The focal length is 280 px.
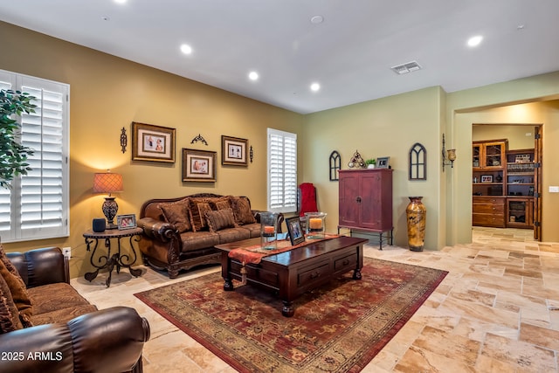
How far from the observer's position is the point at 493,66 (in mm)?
4359

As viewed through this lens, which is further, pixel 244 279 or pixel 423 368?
pixel 244 279

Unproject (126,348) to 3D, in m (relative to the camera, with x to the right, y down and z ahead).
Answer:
(-0.63, 0.66, 1.17)

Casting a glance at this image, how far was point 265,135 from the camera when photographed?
627 centimetres

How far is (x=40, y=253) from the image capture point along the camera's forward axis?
227cm

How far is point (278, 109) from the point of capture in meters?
6.59

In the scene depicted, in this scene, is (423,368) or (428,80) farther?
(428,80)

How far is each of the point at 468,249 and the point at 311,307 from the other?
417cm

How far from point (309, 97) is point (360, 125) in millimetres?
1317

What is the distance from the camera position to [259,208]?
242 inches

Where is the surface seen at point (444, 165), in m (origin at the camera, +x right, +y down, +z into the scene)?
(3.21, -0.41, 5.54)

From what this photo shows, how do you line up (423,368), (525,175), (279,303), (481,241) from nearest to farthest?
(423,368)
(279,303)
(481,241)
(525,175)

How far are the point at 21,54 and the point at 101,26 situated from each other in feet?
3.37

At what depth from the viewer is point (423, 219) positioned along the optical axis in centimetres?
516

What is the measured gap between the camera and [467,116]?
6.00 meters

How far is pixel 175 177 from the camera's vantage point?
4.77m

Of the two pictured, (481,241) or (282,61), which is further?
(481,241)

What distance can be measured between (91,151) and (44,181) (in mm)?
651

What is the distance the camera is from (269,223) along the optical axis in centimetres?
325

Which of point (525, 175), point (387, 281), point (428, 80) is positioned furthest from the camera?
point (525, 175)

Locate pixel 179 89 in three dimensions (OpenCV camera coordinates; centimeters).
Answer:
(-168, -163, 477)

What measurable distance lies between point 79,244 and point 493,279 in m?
5.40

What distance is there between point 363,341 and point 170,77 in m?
4.57
